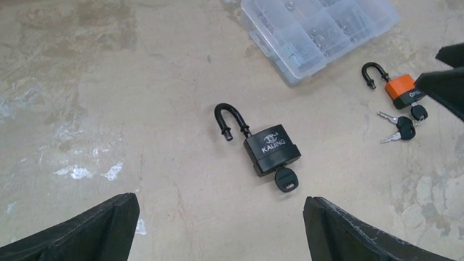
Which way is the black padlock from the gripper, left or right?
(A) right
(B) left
A
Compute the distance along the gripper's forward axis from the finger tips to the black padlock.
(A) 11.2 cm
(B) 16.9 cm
B
